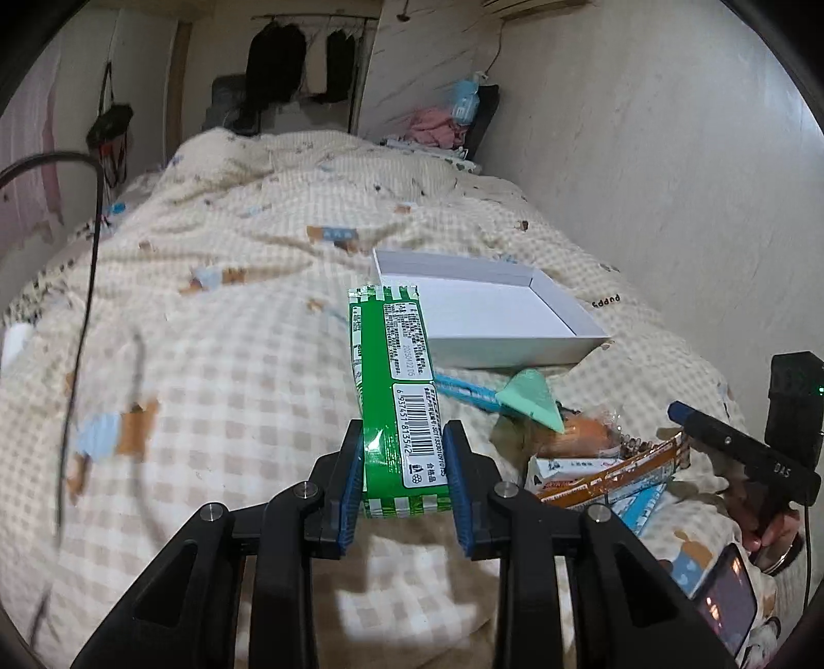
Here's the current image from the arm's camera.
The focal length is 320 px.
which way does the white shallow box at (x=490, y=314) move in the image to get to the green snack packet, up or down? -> down
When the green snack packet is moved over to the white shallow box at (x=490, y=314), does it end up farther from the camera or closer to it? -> farther
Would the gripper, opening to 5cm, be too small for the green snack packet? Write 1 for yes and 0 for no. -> 0
